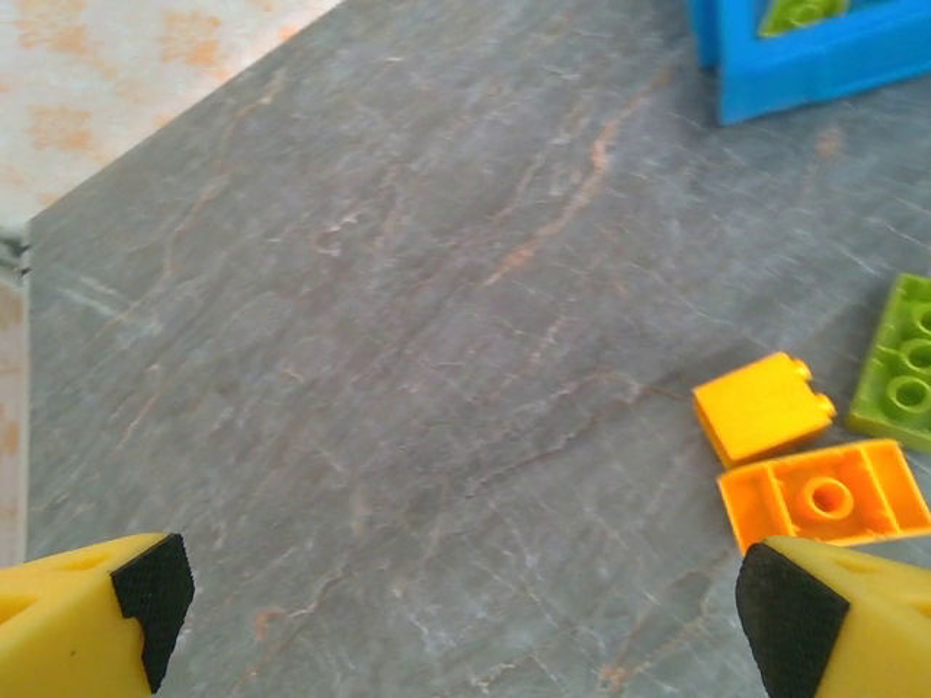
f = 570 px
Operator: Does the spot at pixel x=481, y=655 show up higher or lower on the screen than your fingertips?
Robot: lower
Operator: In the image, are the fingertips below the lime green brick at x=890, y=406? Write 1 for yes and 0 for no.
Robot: 1
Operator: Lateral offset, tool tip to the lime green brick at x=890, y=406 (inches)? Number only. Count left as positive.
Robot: -6.4
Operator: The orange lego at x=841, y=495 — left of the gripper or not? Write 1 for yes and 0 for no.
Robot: 0
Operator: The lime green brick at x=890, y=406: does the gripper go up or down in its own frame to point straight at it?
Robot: down
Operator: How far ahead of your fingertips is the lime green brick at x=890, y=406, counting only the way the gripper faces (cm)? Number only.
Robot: 11.9
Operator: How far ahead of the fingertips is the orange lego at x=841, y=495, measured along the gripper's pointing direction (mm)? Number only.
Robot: 88
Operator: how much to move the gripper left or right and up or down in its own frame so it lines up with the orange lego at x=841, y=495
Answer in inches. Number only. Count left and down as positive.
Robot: -5.1, 2.3
